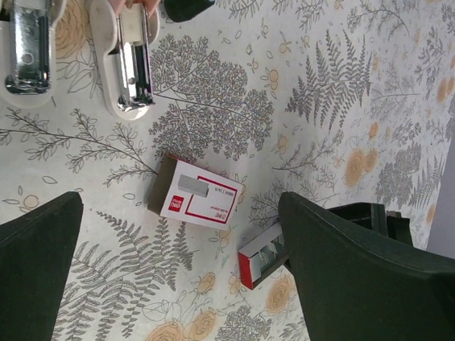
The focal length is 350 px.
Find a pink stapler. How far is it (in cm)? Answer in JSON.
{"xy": [124, 15], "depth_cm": 17.0}
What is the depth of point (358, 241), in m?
0.088
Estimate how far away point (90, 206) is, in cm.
20.2
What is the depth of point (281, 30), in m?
0.277
